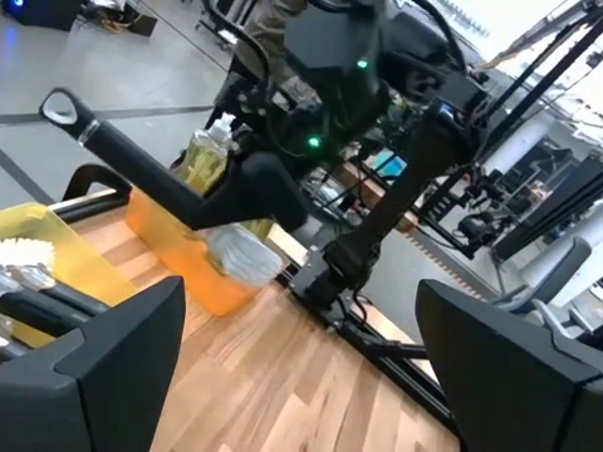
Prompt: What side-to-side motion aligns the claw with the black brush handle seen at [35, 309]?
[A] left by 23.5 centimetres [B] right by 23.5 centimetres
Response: A

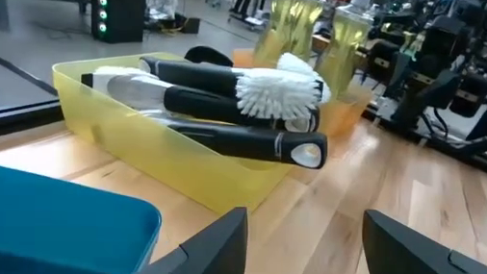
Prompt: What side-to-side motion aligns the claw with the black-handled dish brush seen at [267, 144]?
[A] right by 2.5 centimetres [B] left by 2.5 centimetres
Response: B

